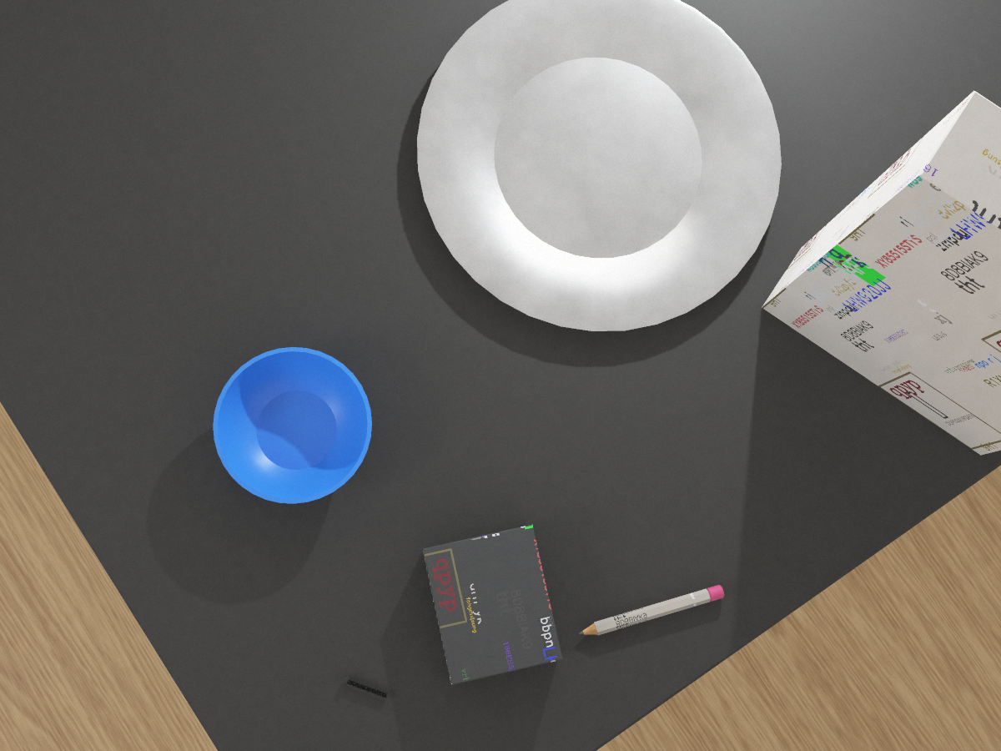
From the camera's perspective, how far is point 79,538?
1805 millimetres

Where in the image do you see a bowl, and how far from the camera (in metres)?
(292, 425), 0.932 metres

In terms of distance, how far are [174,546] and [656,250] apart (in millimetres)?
395

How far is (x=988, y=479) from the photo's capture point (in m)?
1.893

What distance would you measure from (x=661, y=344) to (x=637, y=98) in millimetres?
182

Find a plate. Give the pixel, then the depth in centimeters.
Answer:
(599, 158), 97.7 centimeters

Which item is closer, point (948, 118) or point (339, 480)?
point (948, 118)

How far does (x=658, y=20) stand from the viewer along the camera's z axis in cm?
98.8

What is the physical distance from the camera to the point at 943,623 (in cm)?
185.6

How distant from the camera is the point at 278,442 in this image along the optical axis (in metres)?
0.930

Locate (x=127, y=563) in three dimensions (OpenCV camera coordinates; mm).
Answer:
(-253, 128, 915)

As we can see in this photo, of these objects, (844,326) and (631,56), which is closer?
(844,326)

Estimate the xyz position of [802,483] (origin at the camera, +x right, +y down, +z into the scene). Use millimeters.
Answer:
(214, 76, 951)

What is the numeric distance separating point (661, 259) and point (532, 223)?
0.096m

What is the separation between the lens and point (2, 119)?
3.147 feet

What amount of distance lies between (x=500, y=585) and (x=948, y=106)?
48.9 centimetres

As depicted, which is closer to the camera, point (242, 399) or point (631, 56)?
point (242, 399)

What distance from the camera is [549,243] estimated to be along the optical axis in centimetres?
96.4

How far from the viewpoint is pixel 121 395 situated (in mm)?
933
